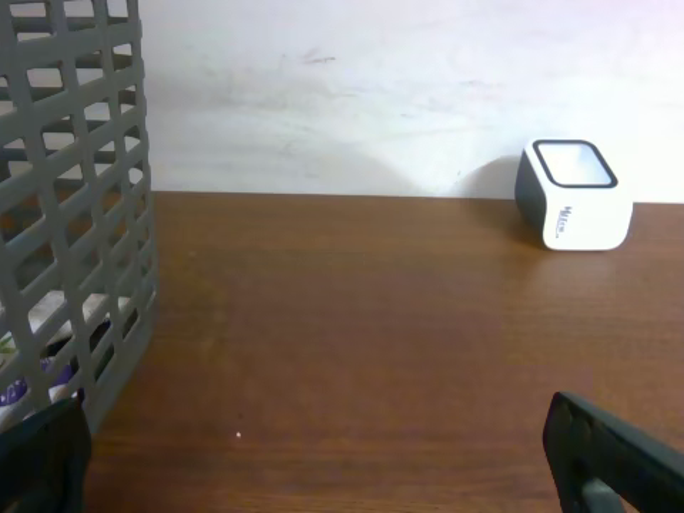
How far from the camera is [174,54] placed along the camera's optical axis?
55.1 centimetres

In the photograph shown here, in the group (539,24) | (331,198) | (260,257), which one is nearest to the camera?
(260,257)

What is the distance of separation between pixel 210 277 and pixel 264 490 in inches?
9.36

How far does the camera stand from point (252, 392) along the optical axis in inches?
12.87

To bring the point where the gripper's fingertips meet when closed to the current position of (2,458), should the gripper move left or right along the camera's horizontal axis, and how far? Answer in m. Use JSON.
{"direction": "left", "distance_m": 0.046}

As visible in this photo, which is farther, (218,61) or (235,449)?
(218,61)

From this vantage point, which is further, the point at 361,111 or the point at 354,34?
the point at 361,111

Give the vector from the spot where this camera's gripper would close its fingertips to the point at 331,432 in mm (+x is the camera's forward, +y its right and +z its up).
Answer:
(205, -1, -81)

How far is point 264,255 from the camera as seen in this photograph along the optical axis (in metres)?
0.491

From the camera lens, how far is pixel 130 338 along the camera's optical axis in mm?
318

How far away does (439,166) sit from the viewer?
615 mm

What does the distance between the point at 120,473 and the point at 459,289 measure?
0.317 m

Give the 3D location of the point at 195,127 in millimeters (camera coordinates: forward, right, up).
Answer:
(598, -192, 169)

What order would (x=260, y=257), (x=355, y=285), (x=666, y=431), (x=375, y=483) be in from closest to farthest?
(x=375, y=483) → (x=666, y=431) → (x=355, y=285) → (x=260, y=257)

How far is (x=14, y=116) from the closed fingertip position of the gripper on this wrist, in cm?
15.9

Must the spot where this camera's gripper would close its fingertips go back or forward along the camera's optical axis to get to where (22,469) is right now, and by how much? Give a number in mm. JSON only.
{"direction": "back", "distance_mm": 23}

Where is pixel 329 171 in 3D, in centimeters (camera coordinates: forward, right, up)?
(62.4, -1.7, 11.4)

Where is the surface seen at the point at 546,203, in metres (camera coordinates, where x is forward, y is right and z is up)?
(0.494, 0.213, 0.056)

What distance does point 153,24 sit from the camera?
1.752 ft

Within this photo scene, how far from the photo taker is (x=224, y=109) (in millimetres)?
585

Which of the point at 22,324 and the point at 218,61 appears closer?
the point at 22,324

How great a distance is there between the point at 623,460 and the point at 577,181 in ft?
1.612

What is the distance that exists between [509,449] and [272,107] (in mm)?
465

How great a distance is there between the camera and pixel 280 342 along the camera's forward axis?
0.374 m

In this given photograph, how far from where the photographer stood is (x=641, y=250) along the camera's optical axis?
521mm

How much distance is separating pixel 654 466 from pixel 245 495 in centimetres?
24.2

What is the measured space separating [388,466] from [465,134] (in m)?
0.440
